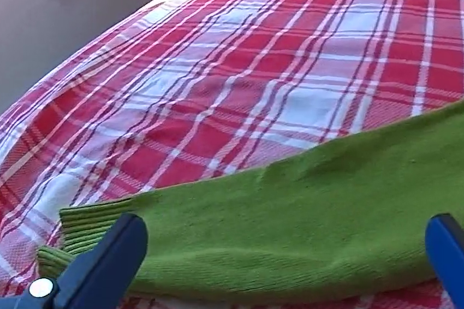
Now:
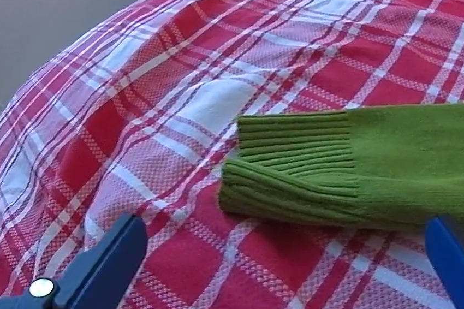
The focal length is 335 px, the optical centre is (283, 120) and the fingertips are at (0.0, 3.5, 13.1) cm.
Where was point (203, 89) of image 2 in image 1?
[50, 184]
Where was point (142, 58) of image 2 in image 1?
[11, 160]
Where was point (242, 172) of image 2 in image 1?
[47, 256]
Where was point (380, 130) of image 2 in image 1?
[155, 211]
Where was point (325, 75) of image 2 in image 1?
[132, 161]
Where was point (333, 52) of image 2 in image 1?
[141, 138]
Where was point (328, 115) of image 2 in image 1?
[119, 202]
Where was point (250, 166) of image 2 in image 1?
[53, 251]
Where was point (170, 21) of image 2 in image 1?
[32, 122]
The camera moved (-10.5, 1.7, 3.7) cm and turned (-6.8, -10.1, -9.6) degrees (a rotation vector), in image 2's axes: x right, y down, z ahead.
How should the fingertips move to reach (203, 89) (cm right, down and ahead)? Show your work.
Match in image 1: (50, 184)
Lens distortion: too large to triangulate
Estimated depth ≈ 23.5 cm
Right of the camera ≈ -5.8 cm
Down from the camera ≈ -2.2 cm
Offset = (right, down, depth) - fingertips = (-5.8, -2.2, 23.5) - (0.0, 3.5, 13.1) = (-5.8, -5.7, 10.4) cm
Between the fingers? no
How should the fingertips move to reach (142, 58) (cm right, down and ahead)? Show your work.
Match in image 1: (11, 160)
Lens distortion: too large to triangulate
Estimated depth ≈ 25.4 cm
Right of the camera ≈ -11.5 cm
Down from the camera ≈ -5.1 cm
Offset = (right, down, depth) - fingertips = (-11.5, -5.1, 25.4) - (0.0, 3.5, 13.1) = (-11.5, -8.6, 12.3) cm
Between the fingers? no
